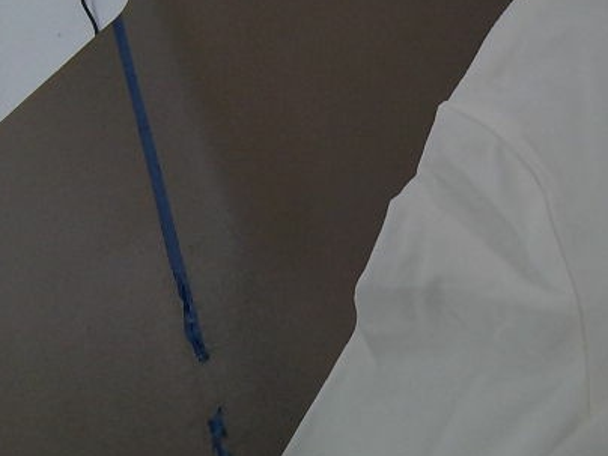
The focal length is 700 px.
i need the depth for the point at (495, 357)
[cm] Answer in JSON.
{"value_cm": 28.1}
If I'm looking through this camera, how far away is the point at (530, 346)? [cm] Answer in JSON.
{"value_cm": 27.2}
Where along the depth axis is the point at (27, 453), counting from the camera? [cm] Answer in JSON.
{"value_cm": 44.8}
